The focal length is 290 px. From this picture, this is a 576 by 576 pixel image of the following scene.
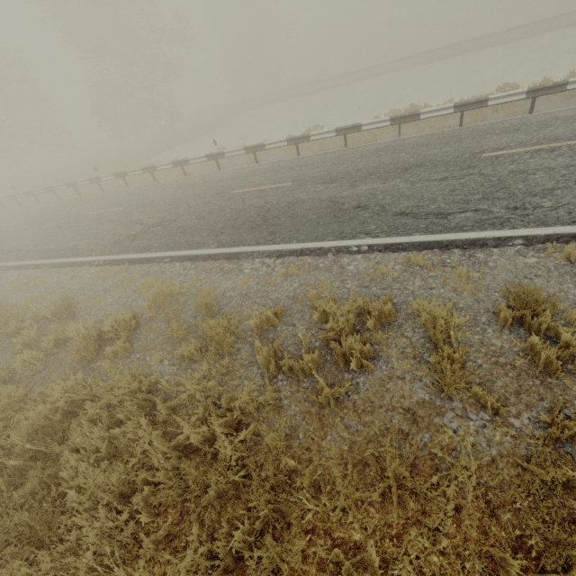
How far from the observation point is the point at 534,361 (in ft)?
10.6

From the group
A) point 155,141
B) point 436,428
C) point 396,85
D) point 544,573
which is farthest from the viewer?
point 155,141

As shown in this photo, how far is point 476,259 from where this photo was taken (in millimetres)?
4754

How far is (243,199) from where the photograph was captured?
912 cm

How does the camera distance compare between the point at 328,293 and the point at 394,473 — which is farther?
the point at 328,293

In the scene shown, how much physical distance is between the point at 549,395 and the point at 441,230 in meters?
3.25

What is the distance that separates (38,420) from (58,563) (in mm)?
2061

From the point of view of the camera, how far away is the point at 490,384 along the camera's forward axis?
3.16m

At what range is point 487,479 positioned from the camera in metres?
2.62

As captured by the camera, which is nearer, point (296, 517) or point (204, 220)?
point (296, 517)

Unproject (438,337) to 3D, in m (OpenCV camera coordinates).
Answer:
(1.84, 0.60, 3.51)

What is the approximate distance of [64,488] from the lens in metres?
3.34

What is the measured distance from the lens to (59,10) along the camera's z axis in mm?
23797

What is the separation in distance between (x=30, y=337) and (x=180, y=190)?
314 inches

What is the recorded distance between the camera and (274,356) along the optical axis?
4109 mm

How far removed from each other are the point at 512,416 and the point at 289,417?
2278mm

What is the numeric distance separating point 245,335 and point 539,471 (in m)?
3.69

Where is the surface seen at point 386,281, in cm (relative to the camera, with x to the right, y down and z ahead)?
(167, -11, 489)

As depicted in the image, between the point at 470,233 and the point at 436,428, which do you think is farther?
the point at 470,233

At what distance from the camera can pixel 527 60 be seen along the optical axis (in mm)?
21688

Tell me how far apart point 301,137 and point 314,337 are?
996 centimetres

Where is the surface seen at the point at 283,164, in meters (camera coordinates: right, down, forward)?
(-0.16, -4.93, 11.48)

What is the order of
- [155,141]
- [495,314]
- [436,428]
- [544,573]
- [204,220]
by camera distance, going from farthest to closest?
[155,141] → [204,220] → [495,314] → [436,428] → [544,573]
